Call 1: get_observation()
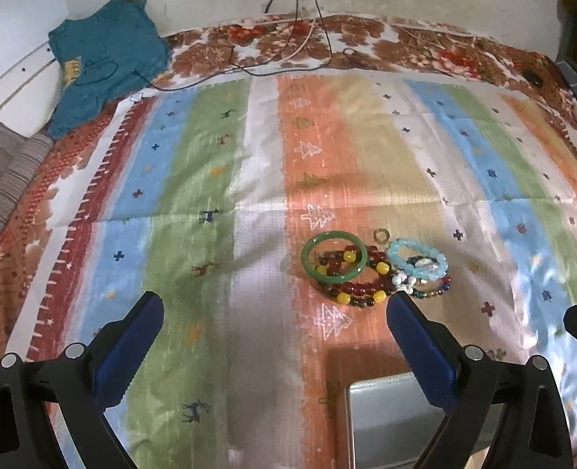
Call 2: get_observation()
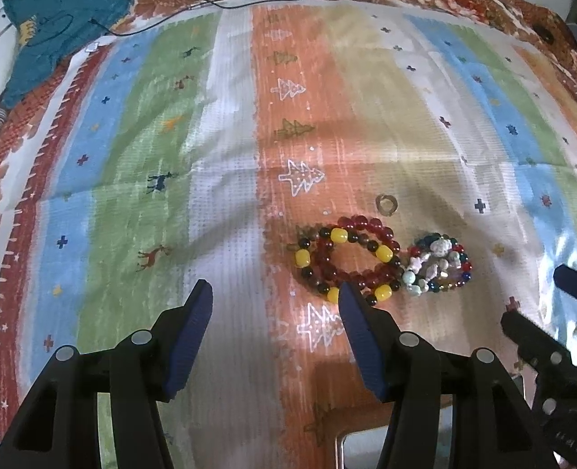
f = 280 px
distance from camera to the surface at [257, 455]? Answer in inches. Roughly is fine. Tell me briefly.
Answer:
6 inches, roughly.
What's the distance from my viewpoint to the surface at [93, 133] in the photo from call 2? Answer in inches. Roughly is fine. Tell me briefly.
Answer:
About 11 inches.
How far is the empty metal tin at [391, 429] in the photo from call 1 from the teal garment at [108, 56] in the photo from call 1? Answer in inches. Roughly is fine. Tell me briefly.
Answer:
~40 inches
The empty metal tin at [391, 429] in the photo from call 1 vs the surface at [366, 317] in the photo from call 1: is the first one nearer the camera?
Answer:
Yes.
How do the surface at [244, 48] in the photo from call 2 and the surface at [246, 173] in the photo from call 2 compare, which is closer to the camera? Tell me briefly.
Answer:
Closer: the surface at [246, 173] in the photo from call 2
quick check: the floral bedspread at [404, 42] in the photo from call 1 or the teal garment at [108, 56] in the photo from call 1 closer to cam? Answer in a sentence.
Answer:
The teal garment is nearer the lens.
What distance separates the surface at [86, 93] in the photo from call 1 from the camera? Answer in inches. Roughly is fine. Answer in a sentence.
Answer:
It's 21 inches away.
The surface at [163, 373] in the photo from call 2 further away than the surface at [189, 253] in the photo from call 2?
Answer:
No.
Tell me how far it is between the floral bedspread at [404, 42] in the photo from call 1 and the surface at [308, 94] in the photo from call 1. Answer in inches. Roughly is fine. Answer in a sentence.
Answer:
It's about 18 inches.
